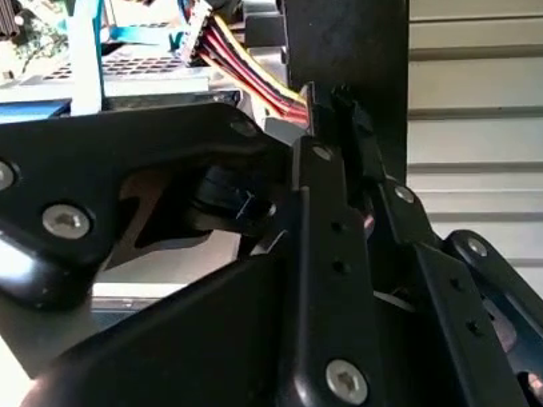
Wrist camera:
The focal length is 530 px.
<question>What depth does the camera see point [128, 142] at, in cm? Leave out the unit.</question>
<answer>9.4</answer>
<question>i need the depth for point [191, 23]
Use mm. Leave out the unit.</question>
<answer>153</answer>
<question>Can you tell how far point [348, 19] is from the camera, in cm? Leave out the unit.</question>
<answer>14.4</answer>
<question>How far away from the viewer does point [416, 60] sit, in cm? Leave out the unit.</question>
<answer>31.9</answer>
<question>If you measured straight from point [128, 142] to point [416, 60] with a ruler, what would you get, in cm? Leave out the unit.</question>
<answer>26.5</answer>
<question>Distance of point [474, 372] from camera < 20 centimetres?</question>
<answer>Yes.</answer>
